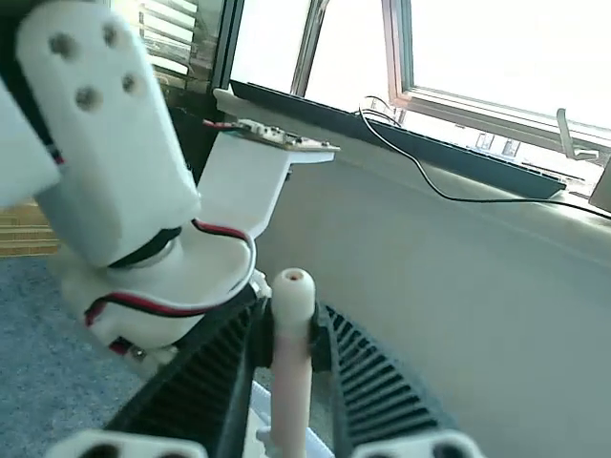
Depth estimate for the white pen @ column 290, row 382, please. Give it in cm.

12.4 cm

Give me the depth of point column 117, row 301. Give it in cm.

11.5 cm

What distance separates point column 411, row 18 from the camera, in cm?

92.5 cm

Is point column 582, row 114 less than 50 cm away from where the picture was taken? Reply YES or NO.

NO

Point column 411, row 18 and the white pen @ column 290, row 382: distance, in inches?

38.0 in

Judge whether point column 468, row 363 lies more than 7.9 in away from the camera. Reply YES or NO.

YES

